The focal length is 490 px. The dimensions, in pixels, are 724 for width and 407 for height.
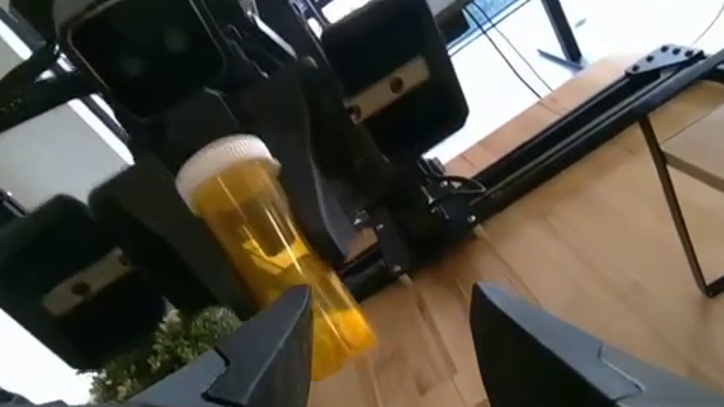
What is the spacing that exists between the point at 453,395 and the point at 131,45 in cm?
39.1

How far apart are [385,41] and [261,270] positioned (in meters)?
0.101

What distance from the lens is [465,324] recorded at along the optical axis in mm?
496

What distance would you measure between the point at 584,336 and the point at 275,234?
0.233ft

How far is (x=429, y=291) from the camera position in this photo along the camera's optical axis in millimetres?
565

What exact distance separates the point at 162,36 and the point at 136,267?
0.266 ft

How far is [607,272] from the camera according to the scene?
447 millimetres

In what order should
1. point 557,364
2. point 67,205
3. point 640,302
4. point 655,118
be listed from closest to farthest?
point 557,364 < point 67,205 < point 640,302 < point 655,118

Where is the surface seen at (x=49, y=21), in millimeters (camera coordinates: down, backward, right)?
(-74, -198, -128)

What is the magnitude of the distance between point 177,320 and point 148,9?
1.258 ft

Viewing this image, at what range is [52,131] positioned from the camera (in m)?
2.981

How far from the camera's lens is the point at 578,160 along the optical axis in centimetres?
59.1

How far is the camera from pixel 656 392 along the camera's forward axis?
0.061 m

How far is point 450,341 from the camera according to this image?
49.1 cm

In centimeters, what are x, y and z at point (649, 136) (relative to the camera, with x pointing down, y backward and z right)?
(-4.2, -30.9, 18.0)

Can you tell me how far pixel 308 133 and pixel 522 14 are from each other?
3.751m

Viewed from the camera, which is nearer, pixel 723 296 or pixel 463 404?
pixel 723 296

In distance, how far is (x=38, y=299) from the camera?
0.533 feet

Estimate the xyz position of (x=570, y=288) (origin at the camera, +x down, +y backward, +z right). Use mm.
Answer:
(80, -456, 194)

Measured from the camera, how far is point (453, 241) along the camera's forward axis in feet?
1.948

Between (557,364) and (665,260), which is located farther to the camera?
(665,260)

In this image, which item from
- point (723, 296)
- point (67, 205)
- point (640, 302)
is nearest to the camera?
point (67, 205)

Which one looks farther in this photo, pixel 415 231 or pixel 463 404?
pixel 415 231
